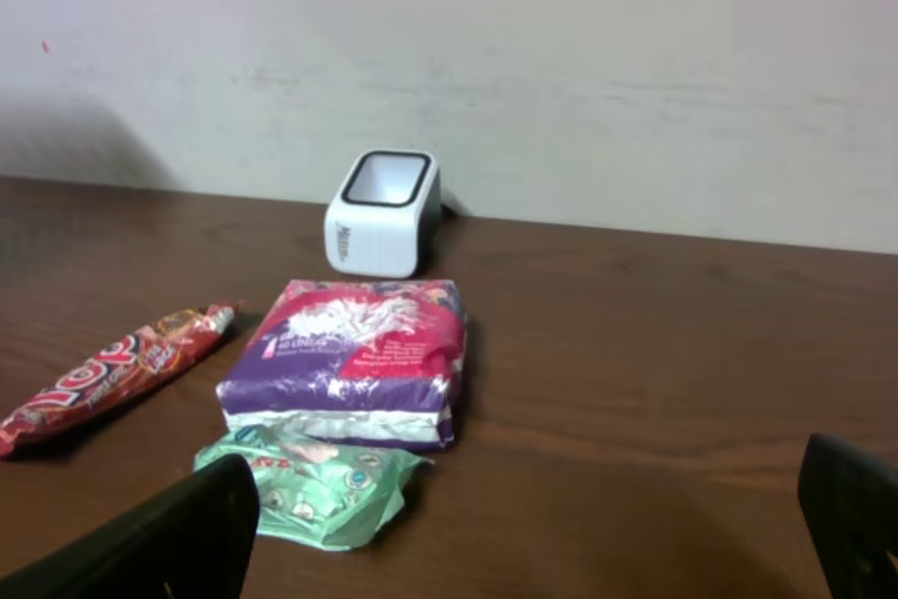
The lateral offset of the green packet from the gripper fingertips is 88 mm left.
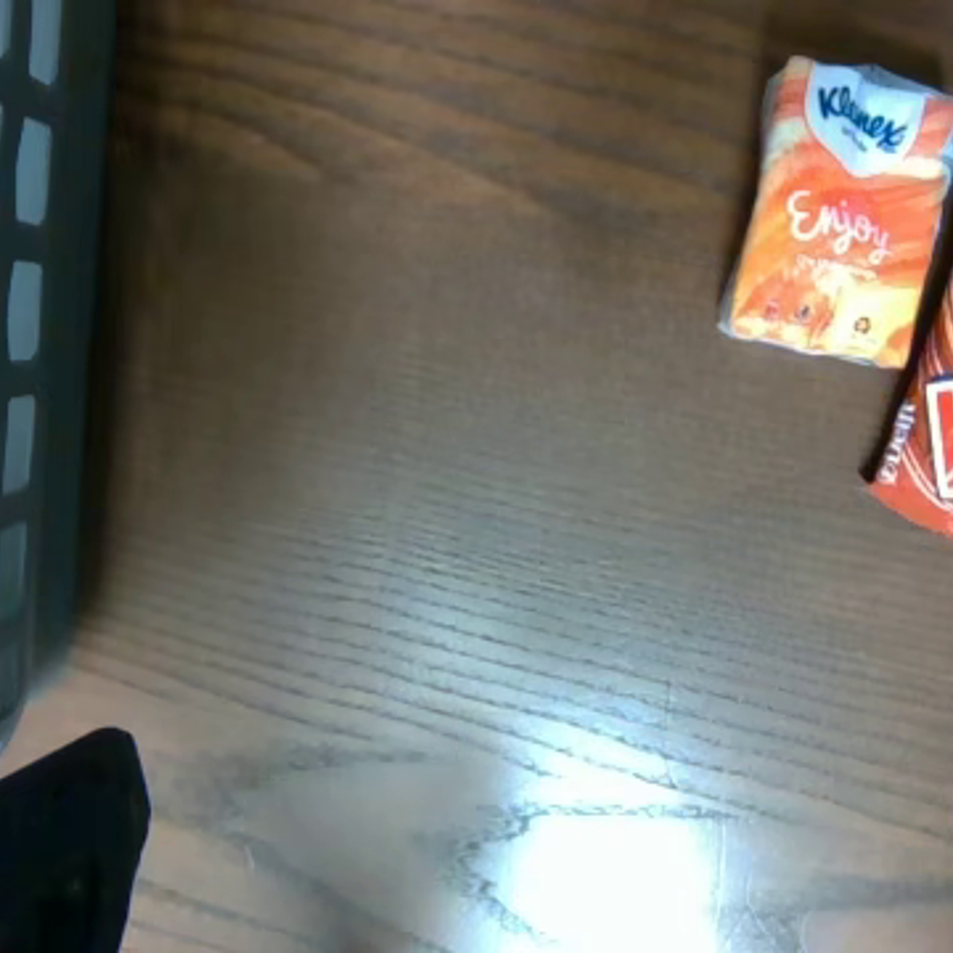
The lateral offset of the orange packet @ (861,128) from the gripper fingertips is 82 mm right.
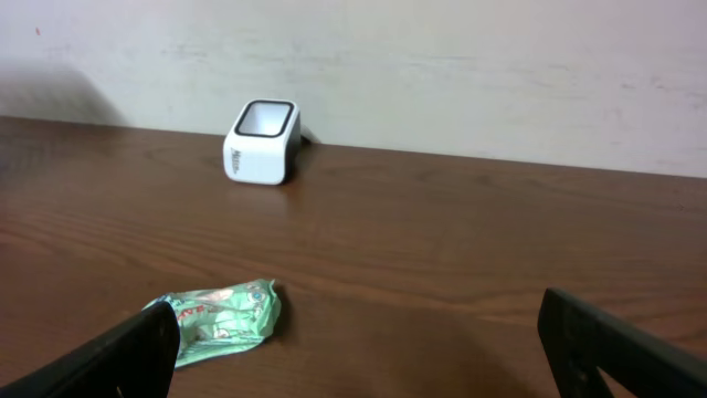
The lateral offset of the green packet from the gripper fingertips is 89 mm left.
